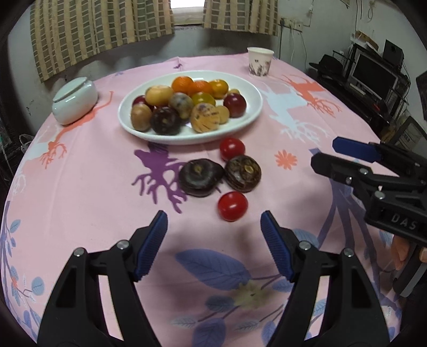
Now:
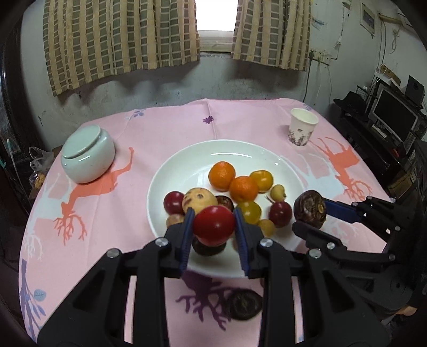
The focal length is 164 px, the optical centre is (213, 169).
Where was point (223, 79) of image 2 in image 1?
[197, 48]
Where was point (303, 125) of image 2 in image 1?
[259, 56]
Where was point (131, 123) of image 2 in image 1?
[112, 80]
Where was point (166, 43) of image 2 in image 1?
[143, 20]
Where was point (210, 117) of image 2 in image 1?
[179, 65]
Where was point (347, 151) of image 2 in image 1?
[311, 83]
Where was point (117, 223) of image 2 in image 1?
[93, 135]
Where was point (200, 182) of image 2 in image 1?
hidden
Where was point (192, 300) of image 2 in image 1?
[147, 178]
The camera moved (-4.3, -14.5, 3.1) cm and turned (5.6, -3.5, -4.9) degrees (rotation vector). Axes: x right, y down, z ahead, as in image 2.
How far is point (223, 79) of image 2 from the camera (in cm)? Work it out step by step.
In image 1: (197, 48)
Lens distortion: too large to triangulate
Depth ≈ 85.7 cm
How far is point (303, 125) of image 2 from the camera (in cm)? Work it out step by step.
In image 1: (259, 56)
Lens distortion: too large to triangulate
Depth ≈ 32.0 cm
